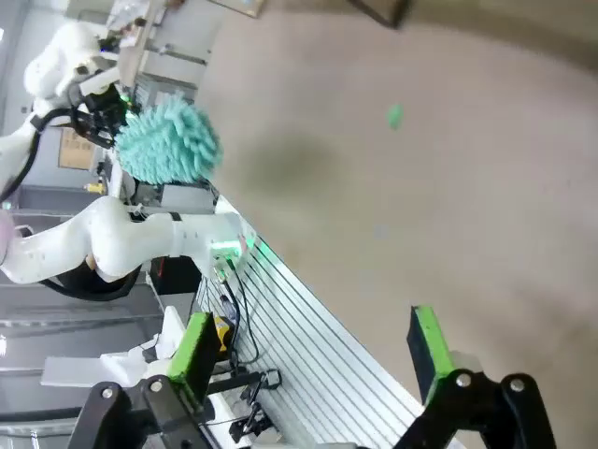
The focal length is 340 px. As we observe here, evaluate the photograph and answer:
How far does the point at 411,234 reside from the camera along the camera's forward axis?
380mm

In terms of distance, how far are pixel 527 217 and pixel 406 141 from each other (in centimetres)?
17.2

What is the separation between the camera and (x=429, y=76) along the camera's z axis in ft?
1.183

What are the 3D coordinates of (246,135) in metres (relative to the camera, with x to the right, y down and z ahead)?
(-0.108, -0.194, 0.661)

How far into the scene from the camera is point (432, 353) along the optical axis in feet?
0.338

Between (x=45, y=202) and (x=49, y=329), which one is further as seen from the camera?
(x=45, y=202)

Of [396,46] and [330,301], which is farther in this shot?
[330,301]

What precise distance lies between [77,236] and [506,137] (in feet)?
2.650

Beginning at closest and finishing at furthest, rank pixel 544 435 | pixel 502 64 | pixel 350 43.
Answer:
1. pixel 544 435
2. pixel 502 64
3. pixel 350 43

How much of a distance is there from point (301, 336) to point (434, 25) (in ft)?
2.111

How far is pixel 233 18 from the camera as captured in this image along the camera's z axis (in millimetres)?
755

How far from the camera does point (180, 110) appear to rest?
0.347 meters

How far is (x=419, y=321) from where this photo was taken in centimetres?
12.1

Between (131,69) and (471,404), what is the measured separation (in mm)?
2313

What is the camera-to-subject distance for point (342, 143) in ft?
1.530

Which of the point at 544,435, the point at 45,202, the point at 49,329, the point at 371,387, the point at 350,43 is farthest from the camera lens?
the point at 45,202

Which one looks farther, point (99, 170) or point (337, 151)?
point (99, 170)

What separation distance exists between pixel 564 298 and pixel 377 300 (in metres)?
0.227

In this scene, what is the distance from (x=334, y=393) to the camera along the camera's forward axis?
2.119 feet

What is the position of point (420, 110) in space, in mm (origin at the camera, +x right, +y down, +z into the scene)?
(145, -144, 370)

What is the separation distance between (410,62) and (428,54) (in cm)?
2.7

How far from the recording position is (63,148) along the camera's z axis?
2.496 meters

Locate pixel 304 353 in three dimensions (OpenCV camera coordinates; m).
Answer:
(0.010, 0.271, 0.720)
